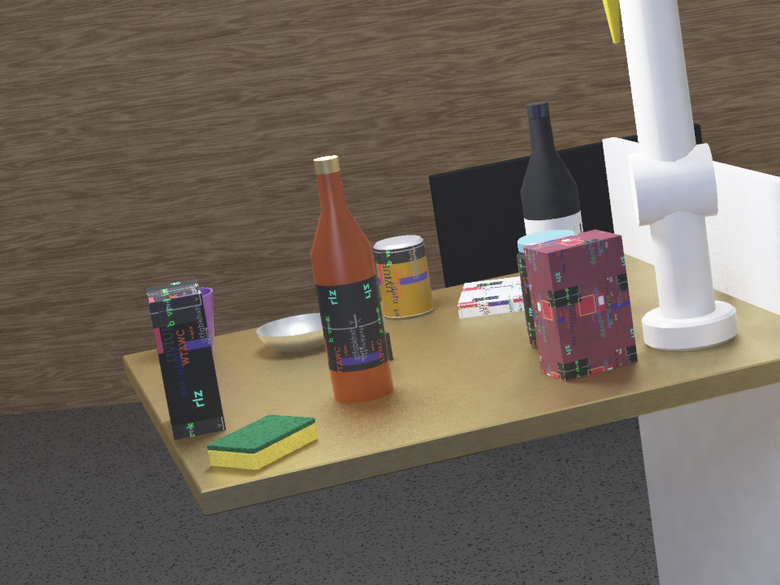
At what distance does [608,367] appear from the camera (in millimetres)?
2234

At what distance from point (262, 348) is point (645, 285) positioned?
557 millimetres

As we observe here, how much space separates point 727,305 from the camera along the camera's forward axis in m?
2.314

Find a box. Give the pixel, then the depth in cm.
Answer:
(185, 358), 221.1 cm

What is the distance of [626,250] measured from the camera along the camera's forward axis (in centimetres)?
285.2

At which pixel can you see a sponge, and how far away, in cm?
[262,442], 206.8 cm

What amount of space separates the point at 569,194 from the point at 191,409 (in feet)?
1.939

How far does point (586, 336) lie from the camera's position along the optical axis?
87.21 inches

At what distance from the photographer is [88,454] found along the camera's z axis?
5.608 m

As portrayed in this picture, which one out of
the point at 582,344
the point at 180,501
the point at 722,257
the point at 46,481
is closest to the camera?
the point at 582,344

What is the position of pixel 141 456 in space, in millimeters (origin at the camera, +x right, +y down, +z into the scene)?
(-744, 491, 5502)

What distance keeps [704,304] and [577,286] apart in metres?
0.184

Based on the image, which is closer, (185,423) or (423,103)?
(185,423)

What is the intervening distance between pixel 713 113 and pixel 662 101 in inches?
133.55

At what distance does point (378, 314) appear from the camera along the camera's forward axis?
2.263 m

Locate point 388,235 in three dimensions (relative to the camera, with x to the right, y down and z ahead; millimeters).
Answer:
(-4, -182, 5832)

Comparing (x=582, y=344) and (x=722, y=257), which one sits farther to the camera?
(x=722, y=257)

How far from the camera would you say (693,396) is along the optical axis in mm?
2149

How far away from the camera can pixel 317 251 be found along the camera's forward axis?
7.352ft
